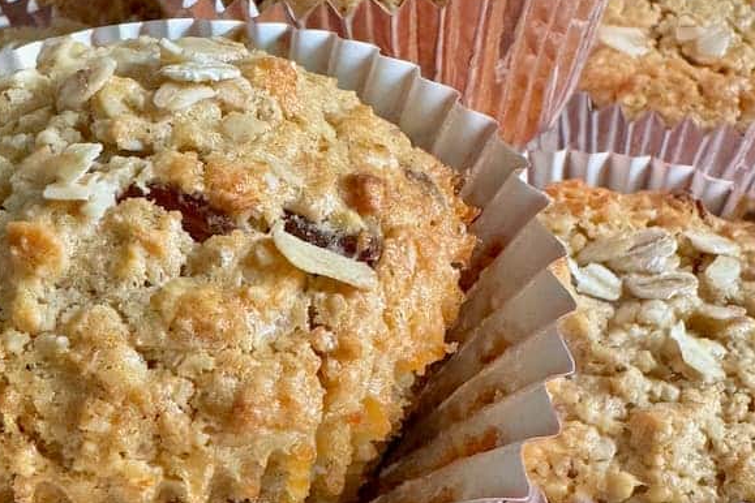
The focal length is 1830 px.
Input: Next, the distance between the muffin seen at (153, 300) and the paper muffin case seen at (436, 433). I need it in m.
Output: 0.044
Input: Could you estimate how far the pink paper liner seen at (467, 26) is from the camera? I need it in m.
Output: 0.252
